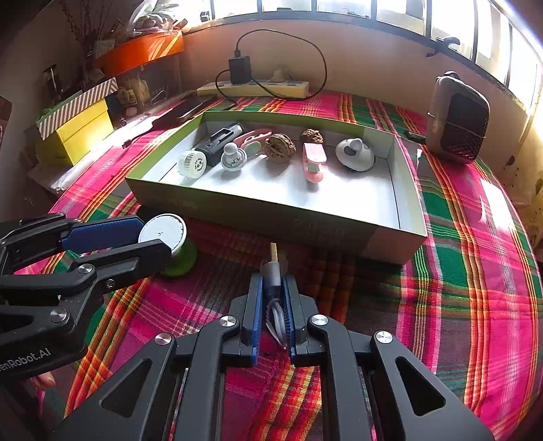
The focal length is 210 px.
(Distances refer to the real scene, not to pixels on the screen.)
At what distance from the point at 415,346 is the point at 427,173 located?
8.28 inches

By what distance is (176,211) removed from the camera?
16.5 cm

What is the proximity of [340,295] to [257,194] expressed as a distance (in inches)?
4.25

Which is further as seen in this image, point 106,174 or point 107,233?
point 106,174

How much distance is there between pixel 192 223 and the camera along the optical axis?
16.2cm

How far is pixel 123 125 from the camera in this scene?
0.379 metres

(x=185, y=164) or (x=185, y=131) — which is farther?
(x=185, y=131)

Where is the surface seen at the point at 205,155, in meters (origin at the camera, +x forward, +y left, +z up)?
(0.203, 0.068, 0.068)

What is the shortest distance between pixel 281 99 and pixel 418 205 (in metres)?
0.350

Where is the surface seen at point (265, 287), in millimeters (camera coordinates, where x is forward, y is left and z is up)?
(110, 3, -36)

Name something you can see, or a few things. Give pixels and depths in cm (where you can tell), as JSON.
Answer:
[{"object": "USB cable plug", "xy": [273, 268]}, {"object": "spool", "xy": [162, 231], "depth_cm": 11.8}, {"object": "yellow box", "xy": [84, 132]}]

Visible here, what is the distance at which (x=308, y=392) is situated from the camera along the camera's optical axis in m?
0.084

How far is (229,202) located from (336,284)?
0.287 feet

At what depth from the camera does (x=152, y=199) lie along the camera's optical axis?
16.4 centimetres

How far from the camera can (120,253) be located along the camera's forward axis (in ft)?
0.258

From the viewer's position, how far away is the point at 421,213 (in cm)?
11.7

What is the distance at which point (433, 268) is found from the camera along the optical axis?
126 mm

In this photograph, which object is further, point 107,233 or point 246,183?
point 246,183
